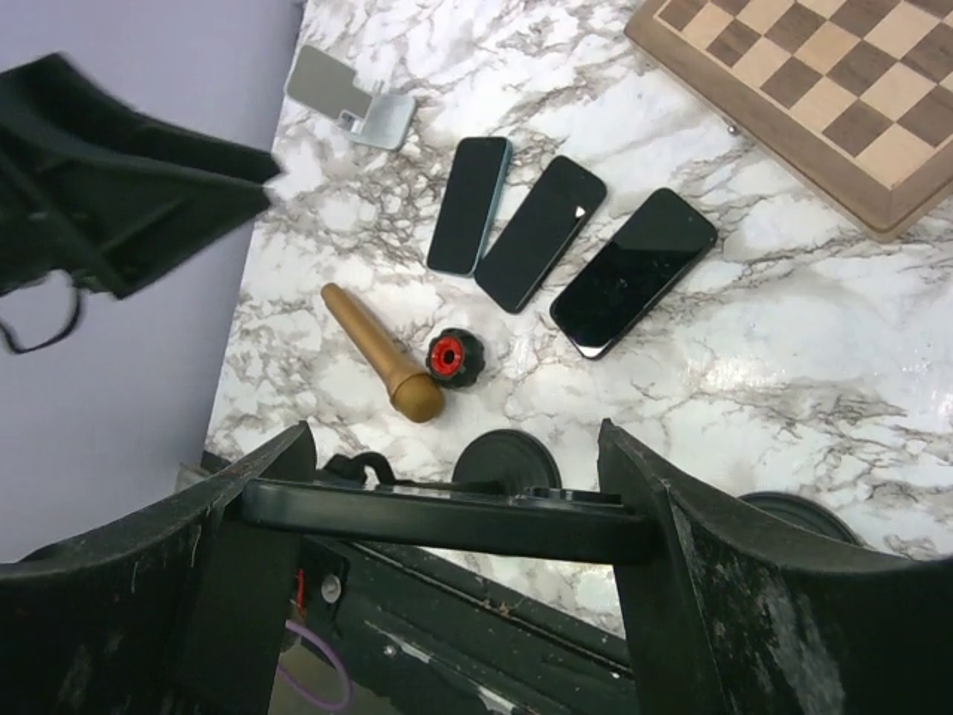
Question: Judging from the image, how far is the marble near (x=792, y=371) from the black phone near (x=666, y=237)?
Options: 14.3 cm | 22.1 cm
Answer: 14.3 cm

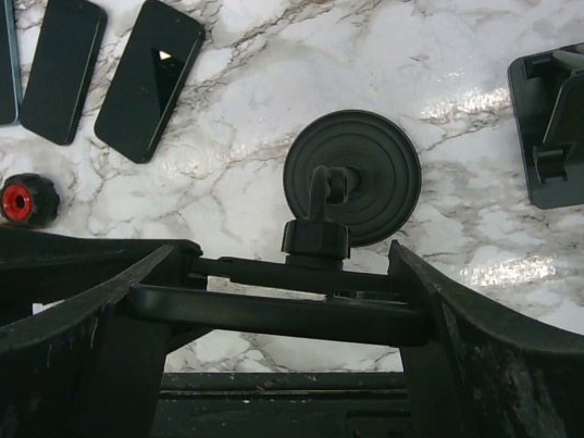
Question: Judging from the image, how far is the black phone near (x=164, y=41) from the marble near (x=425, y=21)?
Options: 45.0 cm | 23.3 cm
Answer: 23.3 cm

